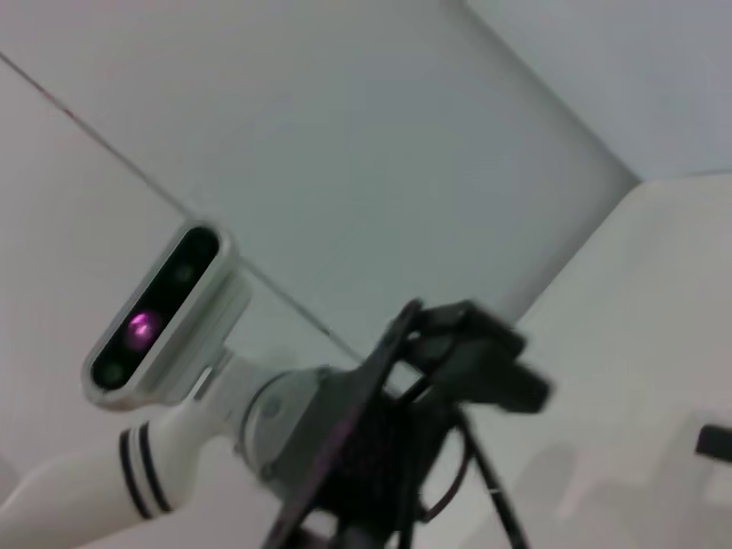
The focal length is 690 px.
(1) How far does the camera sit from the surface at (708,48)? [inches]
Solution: 19.9 in.
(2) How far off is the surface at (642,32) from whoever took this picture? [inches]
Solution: 21.2 in.
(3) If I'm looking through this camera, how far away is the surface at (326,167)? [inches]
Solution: 26.7 in.
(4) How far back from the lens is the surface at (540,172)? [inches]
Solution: 28.0 in.
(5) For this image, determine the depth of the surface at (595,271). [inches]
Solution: 28.2 in.
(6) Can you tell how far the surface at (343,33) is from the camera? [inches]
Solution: 25.9 in.
